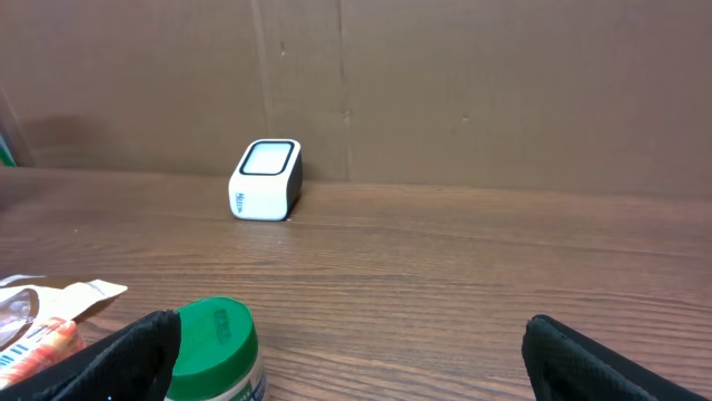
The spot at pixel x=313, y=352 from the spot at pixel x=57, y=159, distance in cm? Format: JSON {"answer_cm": 85.5}
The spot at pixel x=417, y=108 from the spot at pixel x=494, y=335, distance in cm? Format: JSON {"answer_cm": 36.6}
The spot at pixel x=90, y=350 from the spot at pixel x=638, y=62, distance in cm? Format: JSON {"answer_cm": 62.8}
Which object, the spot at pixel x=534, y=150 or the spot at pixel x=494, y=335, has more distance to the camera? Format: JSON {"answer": "spot at pixel x=534, y=150"}
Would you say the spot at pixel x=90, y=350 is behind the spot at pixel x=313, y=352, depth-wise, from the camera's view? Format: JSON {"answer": false}
